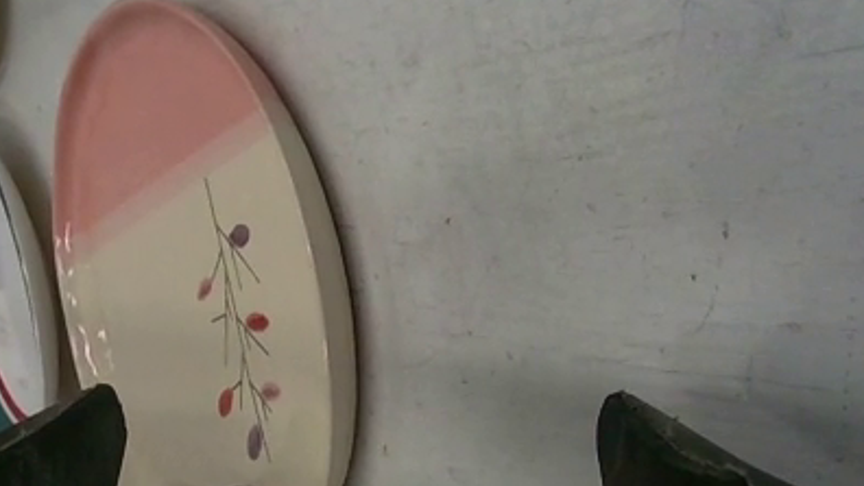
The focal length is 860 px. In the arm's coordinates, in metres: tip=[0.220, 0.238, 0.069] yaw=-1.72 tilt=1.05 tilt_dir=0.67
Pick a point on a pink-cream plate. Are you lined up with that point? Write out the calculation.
Pink-cream plate: at (199, 253)
Going straight down, the gripper lands at: (567, 355)
Offset right in the picture: about -0.157 m
Offset up in the picture: about 0.000 m
Picture right, in the arm's axes = (cos(yaw), sin(yaw)) = (cos(-1.72), sin(-1.72)) = (-0.149, -0.989)
Picture up, in the arm's axes = (-sin(yaw), cos(yaw)) = (0.989, -0.149)
Move = offset right * picture right + offset up * picture up = -0.157 * (-0.149, -0.989) + 0.000 * (0.989, -0.149) = (0.023, 0.155) m
New position = tip + move = (0.220, 0.238) + (0.023, 0.155) = (0.243, 0.393) m
Distance to move = sqrt(0.023^2 + 0.155^2) = 0.157 m
Lined up (within 0.02 m)? 0.157 >= 0.02, so no
